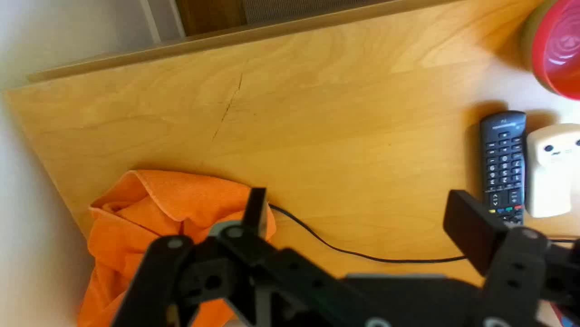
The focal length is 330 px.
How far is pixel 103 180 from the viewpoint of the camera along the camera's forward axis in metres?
0.51

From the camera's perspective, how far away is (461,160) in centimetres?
44.9

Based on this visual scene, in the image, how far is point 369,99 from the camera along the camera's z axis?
423mm

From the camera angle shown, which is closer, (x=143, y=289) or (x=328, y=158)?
(x=143, y=289)

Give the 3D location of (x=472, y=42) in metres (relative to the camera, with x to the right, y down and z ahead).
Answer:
(0.207, -0.140, 0.383)

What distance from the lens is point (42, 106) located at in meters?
0.47

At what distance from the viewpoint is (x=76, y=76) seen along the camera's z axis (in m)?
0.44

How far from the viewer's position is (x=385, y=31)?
15.19 inches

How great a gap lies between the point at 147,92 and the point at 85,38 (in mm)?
326

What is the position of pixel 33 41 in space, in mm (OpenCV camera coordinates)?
(-410, -195, 527)

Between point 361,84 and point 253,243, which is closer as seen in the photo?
point 253,243

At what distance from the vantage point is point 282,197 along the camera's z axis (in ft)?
1.65

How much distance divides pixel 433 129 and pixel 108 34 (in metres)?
0.68

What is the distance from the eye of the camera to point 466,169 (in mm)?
455

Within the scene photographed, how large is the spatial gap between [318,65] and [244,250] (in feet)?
1.13

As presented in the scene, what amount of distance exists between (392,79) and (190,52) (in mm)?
256

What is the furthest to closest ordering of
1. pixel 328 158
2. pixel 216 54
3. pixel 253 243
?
pixel 328 158
pixel 216 54
pixel 253 243

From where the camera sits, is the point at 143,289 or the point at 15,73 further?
the point at 15,73

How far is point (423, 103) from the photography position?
419mm

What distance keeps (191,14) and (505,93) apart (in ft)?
3.19

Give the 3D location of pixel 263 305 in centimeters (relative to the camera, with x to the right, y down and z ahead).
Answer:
(-0.9, 4.1, 9.7)

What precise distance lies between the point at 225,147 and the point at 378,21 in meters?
0.26

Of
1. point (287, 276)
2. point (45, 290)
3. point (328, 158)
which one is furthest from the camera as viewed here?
point (45, 290)
